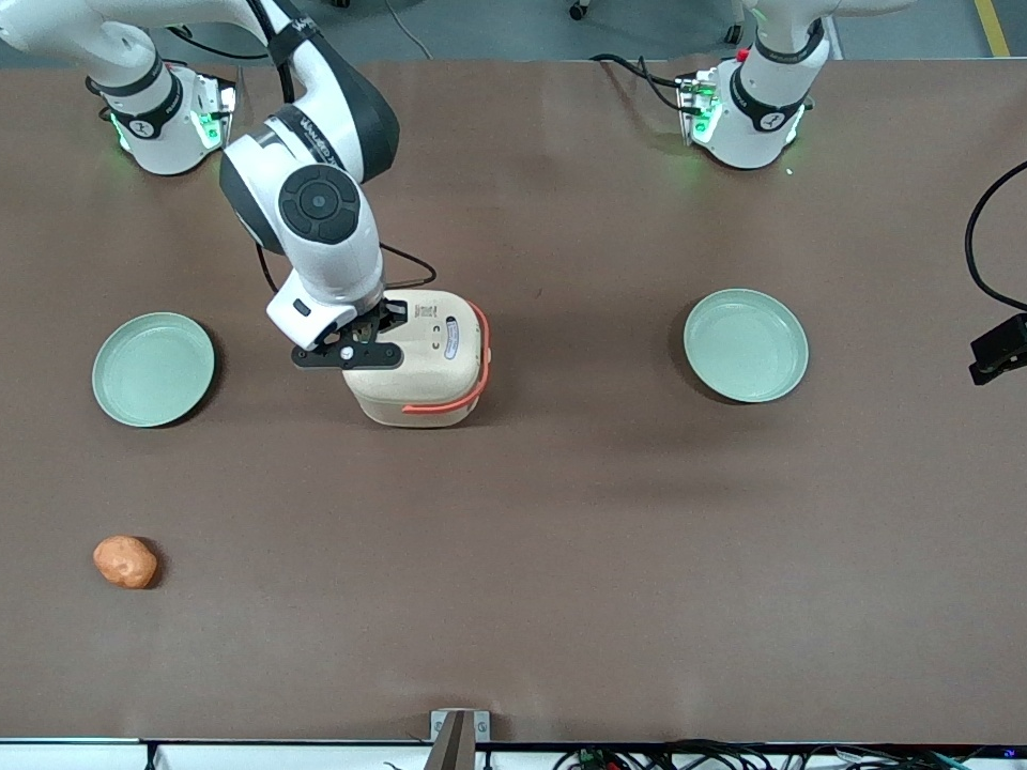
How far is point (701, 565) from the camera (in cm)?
103.0
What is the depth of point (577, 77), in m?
1.359
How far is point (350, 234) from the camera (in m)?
0.598
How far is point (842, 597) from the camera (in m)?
1.012
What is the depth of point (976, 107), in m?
1.331
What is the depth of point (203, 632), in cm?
101.4
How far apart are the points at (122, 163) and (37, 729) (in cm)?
94.4
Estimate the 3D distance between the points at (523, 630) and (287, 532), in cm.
37.9
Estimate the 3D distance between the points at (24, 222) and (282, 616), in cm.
85.6
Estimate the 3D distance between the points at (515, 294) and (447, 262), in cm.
13.3
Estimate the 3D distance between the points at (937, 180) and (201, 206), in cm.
132.4
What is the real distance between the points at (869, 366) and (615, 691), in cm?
65.8
